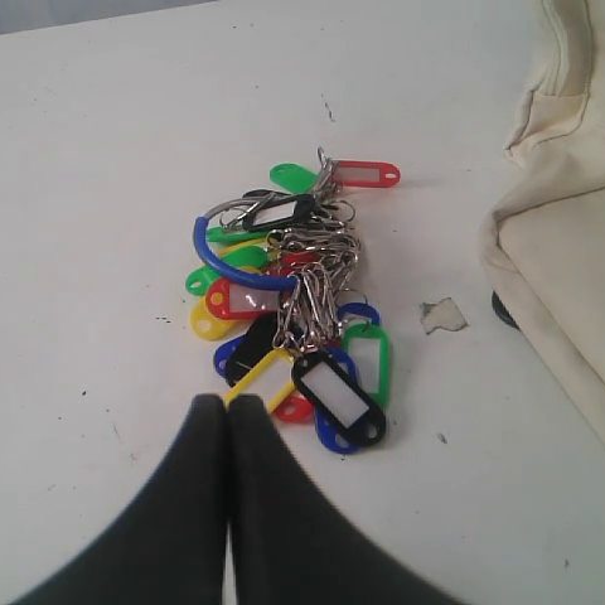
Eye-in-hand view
the small chip at (441, 314) to the key tags at (303, 309) straight line ... 70 millimeters
width (the small chip) ... 21 millimeters
camera depth of the key tags ... 300 millimeters
